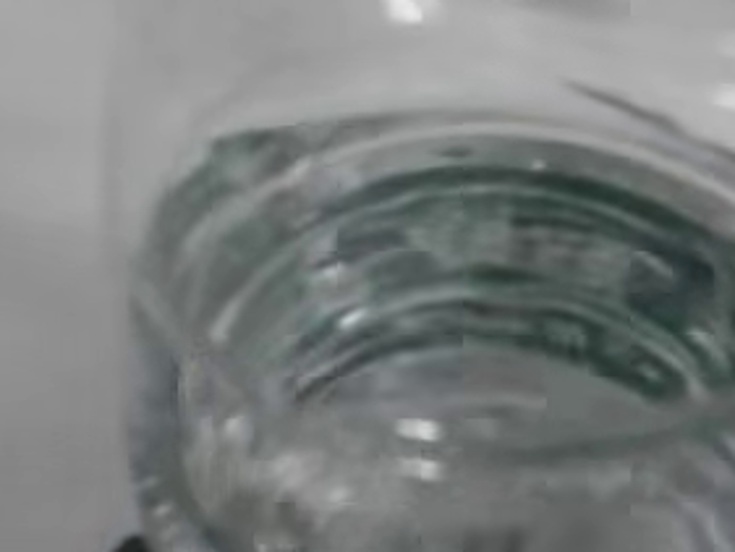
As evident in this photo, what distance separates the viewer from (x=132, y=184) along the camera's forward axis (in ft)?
0.811

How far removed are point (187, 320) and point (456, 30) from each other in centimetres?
12.2

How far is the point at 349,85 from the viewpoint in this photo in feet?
0.924

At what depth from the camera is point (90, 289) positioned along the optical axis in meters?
0.224

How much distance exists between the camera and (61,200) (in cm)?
24.2

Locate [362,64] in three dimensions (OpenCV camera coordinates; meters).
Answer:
(-0.001, -0.048, 0.288)

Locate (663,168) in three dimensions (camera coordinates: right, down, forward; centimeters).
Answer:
(6.0, -2.2, 25.7)

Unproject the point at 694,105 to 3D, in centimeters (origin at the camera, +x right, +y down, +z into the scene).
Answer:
(7.3, -3.8, 28.2)

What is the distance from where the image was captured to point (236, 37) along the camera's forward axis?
0.290 m

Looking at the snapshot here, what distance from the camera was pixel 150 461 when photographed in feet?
0.634

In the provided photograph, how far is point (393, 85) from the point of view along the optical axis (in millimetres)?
283

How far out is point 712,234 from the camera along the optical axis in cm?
23.9

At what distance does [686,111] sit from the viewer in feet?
0.923

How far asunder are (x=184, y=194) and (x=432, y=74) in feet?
0.238
